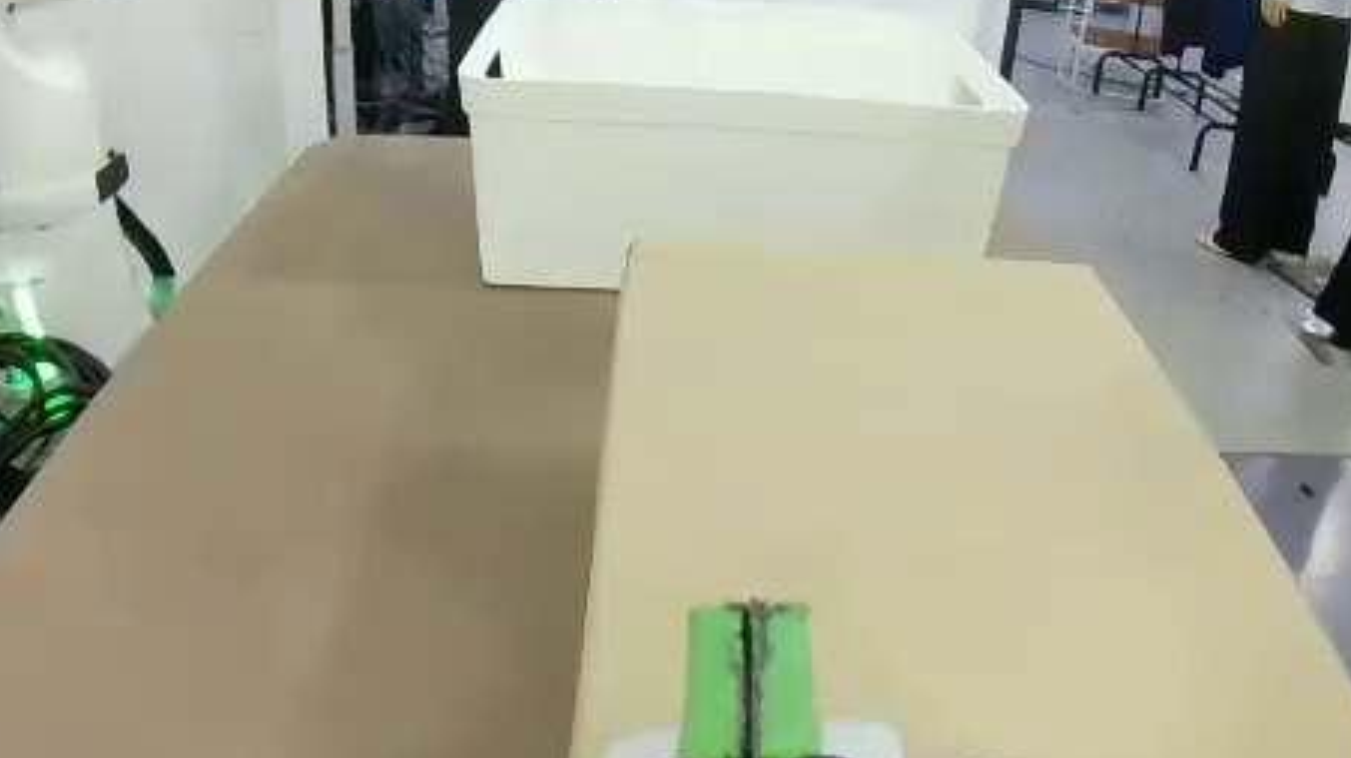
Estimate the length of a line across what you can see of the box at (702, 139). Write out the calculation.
Physical span ≈ 33.3 cm
Opposite edges: (474, 139), (1019, 139)
Apparent span = 1019 − 474 = 545 px
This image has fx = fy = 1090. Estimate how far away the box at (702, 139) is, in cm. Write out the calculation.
Depth = focal length × physical span ÷ apparent span = 1090 × 33.3 ÷ 545 = 66.6 cm
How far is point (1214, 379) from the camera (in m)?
2.490
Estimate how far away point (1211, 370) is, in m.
2.525
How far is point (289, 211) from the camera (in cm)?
79.5
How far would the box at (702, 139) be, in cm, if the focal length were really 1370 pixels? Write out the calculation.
Depth = focal length × physical span ÷ apparent span = 1370 × 33.3 ÷ 545 = 83.7 cm
